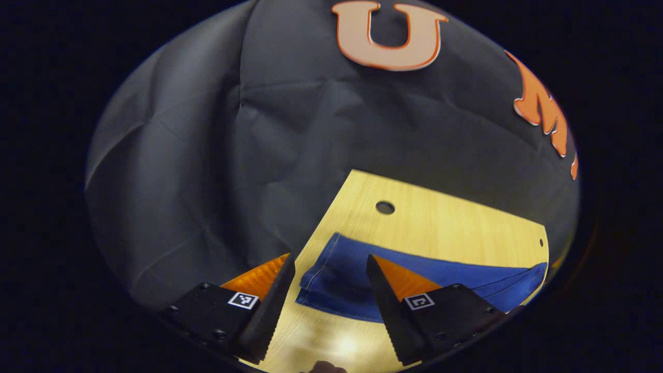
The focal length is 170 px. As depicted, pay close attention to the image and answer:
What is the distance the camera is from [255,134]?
40.5 cm

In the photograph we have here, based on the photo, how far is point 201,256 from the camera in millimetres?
342

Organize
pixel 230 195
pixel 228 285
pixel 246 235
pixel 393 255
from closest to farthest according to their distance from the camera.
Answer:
pixel 228 285 < pixel 393 255 < pixel 230 195 < pixel 246 235

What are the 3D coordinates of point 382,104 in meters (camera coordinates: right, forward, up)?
(0.115, 0.312, 0.214)

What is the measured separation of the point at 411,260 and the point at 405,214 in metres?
0.149

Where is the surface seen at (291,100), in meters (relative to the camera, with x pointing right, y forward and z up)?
(-0.102, 0.354, 0.255)

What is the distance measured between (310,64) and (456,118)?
1.165 ft

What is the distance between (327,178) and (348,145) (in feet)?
0.443

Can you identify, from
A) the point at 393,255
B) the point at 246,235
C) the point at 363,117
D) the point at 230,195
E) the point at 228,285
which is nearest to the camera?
the point at 228,285

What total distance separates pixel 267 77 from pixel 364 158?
0.365 metres

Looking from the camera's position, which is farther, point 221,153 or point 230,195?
point 230,195

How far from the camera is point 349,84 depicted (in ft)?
0.964

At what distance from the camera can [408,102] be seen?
0.287 m

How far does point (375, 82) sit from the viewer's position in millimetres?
273

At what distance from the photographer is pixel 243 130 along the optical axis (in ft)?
1.244

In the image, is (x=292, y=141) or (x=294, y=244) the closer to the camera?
(x=292, y=141)

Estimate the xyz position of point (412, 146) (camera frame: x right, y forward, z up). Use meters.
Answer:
(0.206, 0.367, 0.120)

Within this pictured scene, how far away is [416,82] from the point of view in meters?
0.244

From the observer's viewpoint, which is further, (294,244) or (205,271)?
(294,244)

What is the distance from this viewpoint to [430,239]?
32.2cm

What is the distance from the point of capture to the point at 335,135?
1.341 ft

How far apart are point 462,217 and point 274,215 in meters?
0.640

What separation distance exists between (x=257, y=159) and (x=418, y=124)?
0.451 m
